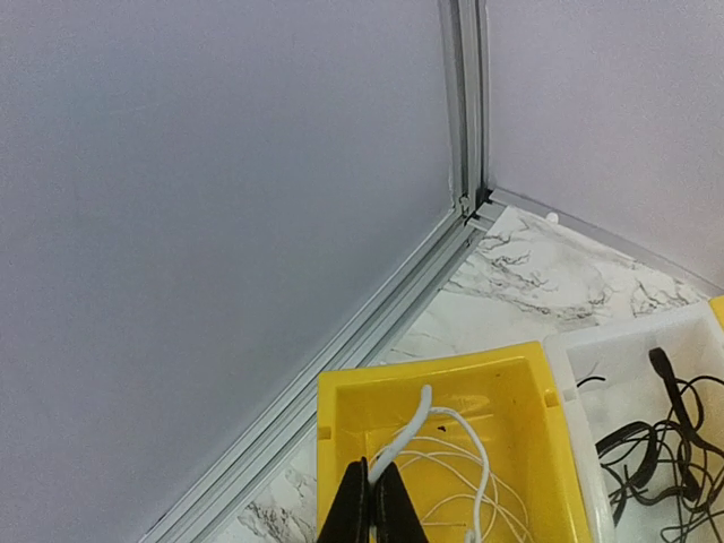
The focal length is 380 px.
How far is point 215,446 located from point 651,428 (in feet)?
1.023

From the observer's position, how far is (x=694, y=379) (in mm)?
174

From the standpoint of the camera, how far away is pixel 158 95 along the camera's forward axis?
0.499 feet

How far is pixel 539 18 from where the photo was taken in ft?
0.796

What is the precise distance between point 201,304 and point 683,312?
0.296 m

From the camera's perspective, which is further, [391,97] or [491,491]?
[391,97]

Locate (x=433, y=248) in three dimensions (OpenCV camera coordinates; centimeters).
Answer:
(6.6, -3.2, 38.6)

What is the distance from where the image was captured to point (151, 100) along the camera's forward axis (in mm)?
150

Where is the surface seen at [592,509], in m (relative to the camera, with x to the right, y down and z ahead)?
(0.098, 0.101, 0.127)

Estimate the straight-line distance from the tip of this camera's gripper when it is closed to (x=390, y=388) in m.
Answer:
0.104

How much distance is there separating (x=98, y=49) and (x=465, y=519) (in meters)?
0.316

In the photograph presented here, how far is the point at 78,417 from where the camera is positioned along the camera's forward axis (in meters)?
0.175

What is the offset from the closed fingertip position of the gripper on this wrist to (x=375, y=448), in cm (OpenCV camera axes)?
(0.3, 5.8, 14.1)

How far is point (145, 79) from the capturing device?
0.143 metres

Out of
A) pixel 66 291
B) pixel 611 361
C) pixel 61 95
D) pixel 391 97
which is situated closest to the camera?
pixel 61 95

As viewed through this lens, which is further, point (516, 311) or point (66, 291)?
point (516, 311)

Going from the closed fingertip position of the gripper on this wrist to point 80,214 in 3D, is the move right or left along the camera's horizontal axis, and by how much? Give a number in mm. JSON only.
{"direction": "left", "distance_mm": 138}

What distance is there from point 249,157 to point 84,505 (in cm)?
27.2

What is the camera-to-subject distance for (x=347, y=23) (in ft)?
0.710

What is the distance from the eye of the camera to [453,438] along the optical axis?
0.232 metres

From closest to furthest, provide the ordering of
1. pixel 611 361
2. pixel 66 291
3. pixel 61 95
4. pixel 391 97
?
pixel 61 95 < pixel 66 291 < pixel 611 361 < pixel 391 97

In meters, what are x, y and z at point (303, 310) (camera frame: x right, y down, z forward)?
(-0.052, 0.025, 0.304)

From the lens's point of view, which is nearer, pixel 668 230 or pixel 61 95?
pixel 61 95

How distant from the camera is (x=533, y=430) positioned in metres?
0.178

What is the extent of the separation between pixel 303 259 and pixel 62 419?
201mm

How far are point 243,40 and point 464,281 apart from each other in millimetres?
245

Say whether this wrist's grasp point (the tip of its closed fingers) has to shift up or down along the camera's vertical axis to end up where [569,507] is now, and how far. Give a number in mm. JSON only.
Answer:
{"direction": "down", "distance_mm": 47}
